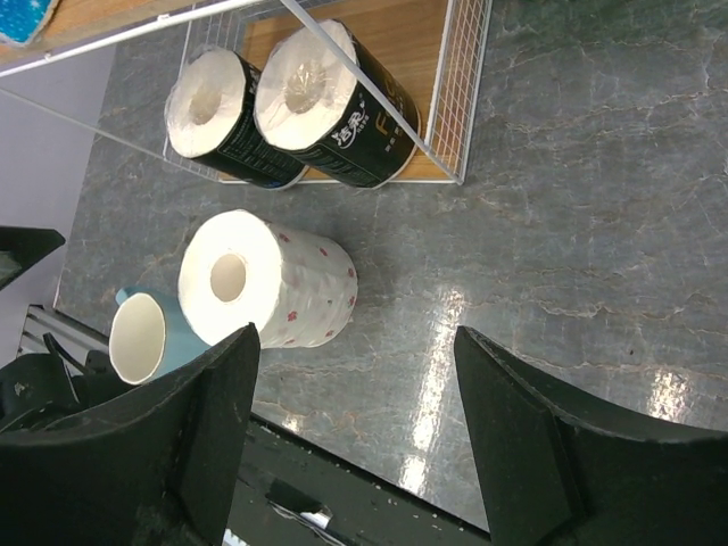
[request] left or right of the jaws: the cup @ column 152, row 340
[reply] Going by the photo, left.
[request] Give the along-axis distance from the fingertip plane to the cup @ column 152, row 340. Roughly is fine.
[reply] 6in forward.
